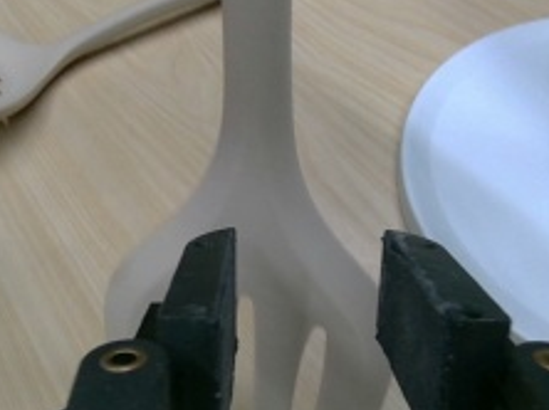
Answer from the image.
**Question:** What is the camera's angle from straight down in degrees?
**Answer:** 37

